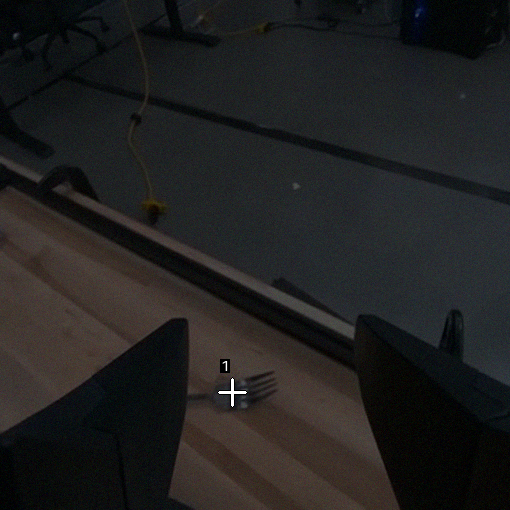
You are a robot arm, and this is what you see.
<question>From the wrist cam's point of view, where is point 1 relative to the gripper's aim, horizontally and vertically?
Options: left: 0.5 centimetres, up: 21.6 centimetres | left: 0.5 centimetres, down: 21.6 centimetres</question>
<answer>left: 0.5 centimetres, down: 21.6 centimetres</answer>
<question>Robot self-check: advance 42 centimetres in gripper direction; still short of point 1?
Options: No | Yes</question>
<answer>No</answer>
